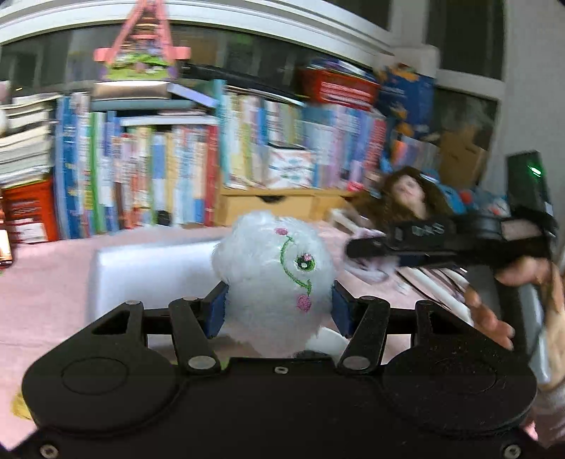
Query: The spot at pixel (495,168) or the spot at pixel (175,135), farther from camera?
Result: spot at pixel (495,168)
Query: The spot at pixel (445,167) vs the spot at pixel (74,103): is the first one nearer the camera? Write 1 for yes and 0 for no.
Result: 0
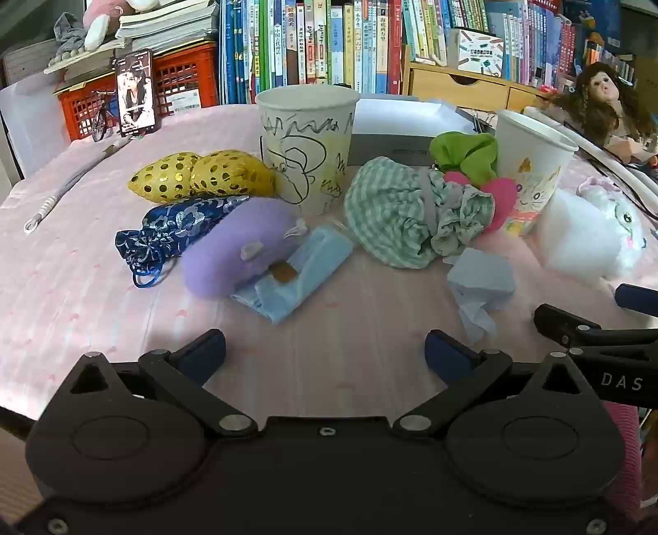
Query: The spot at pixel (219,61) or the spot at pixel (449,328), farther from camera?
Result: spot at pixel (219,61)
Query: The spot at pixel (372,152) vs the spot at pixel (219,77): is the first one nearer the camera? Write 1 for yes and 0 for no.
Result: 1
